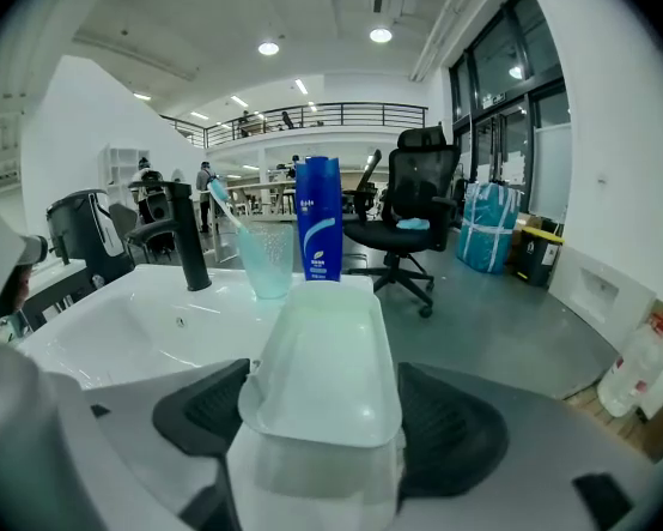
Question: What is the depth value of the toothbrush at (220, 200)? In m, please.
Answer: about 0.21 m

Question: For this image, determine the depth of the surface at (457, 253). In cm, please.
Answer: about 196 cm

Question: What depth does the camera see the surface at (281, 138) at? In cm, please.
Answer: about 448 cm

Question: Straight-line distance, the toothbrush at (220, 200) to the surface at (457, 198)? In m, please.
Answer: about 4.48 m

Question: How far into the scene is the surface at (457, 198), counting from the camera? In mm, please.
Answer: about 3362 mm

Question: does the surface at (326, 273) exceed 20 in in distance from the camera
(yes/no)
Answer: no

